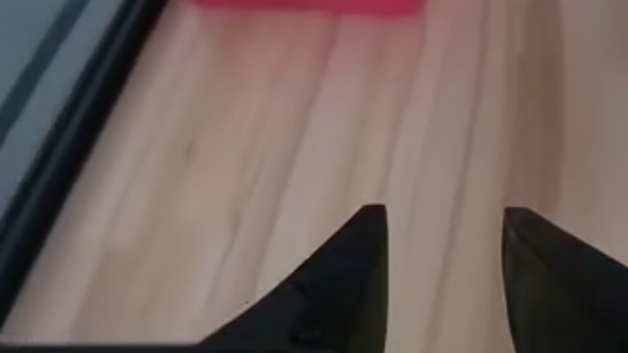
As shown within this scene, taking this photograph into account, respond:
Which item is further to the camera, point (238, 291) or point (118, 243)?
point (118, 243)

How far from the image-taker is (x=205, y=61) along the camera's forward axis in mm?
405

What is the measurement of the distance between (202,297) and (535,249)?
0.263 metres

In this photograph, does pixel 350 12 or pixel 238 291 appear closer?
pixel 238 291

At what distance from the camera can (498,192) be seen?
0.307 meters

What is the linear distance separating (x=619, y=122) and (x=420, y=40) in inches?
4.99

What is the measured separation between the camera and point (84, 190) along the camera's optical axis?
1.251 feet

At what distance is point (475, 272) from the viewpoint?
0.292m

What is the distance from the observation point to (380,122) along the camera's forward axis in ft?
1.138

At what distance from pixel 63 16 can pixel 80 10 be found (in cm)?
5.2

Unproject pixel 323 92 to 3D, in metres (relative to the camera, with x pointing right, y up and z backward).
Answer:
(0.007, 0.051, -0.368)

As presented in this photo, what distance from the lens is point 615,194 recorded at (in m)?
0.289

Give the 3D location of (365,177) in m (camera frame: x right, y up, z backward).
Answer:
(0.028, 0.000, -0.333)

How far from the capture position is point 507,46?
1.137 ft

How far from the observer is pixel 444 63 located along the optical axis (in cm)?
35.4

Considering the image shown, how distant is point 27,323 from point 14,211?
0.062 meters

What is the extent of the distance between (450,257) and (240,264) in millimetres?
109

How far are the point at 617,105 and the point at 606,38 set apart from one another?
0.152 feet

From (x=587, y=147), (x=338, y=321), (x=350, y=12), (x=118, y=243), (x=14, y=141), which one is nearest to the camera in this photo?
(x=338, y=321)

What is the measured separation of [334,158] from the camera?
13.56 inches

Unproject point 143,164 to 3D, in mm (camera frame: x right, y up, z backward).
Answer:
(-98, 8, -379)

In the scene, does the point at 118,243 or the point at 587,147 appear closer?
the point at 587,147

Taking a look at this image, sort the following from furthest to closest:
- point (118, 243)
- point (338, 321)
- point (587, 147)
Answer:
point (118, 243)
point (587, 147)
point (338, 321)
